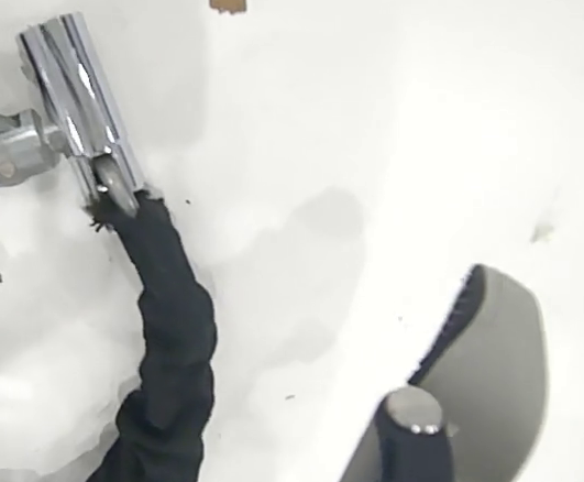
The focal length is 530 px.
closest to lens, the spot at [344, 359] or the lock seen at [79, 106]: The lock seen at [79, 106].
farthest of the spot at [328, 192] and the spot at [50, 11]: The spot at [328, 192].
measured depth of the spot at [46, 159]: 5.3 in.
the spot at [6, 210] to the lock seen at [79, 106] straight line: 1.6 in.
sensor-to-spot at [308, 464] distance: 8.2 in.
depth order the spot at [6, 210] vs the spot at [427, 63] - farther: The spot at [427, 63].
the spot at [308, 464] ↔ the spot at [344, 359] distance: 1.9 in.
